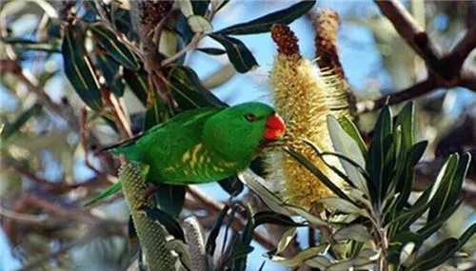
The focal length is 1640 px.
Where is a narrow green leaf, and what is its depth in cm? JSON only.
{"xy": [379, 154], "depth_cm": 140.6}
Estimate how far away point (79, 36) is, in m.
1.894
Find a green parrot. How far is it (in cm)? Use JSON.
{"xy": [200, 144], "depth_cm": 153.1}
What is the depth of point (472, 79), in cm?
199.2
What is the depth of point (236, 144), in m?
1.494
